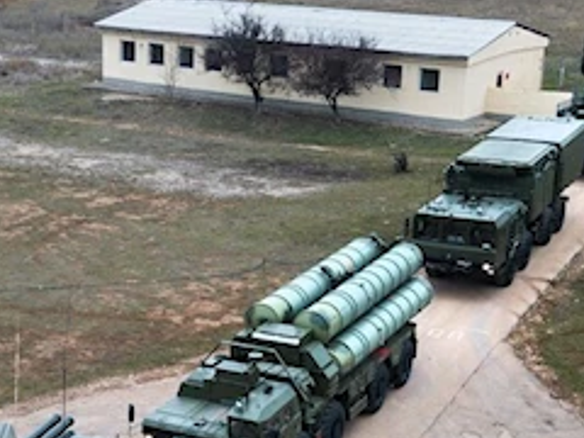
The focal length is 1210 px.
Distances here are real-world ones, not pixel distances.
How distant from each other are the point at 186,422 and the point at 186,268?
10987 millimetres

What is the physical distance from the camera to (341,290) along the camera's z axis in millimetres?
18855

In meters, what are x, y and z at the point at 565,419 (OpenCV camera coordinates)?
(4.49, 3.31, 20.07)

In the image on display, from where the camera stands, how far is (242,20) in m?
46.6

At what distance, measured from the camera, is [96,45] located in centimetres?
6152

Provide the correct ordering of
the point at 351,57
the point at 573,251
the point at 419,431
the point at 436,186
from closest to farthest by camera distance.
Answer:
the point at 419,431, the point at 573,251, the point at 436,186, the point at 351,57

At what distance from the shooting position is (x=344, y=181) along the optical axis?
36.4 meters

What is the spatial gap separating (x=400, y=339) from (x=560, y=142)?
35.2 feet

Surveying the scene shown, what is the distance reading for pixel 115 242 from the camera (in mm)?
29116

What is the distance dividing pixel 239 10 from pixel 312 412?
34507 millimetres

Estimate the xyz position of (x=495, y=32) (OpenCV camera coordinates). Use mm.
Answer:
(7389, -6782, 45063)

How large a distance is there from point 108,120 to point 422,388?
26.0 metres

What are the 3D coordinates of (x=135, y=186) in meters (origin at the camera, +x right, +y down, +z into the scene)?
(-4.54, -0.95, 34.82)

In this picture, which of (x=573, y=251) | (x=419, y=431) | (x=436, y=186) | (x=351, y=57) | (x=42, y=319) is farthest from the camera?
(x=351, y=57)

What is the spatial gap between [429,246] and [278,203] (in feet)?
27.4

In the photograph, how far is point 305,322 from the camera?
58.2 ft

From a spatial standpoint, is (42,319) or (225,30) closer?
(42,319)

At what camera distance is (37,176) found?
35.7 meters

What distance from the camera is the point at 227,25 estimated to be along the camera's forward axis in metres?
47.6

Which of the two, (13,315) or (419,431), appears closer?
(419,431)

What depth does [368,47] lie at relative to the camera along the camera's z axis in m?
43.7

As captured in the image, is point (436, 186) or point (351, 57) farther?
point (351, 57)

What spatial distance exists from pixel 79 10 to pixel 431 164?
4144 centimetres
